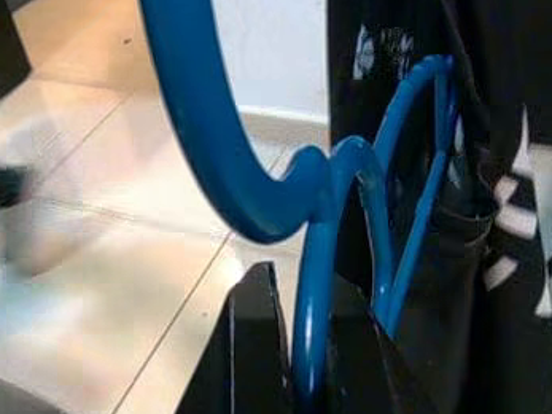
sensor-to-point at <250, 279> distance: 0.090 metres.
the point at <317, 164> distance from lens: 0.084 metres.
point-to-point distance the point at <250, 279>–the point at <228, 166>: 0.031 metres.
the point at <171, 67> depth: 0.059 metres.
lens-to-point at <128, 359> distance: 1.017 metres.
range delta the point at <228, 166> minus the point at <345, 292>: -0.025 metres.
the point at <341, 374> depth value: 0.074 metres.
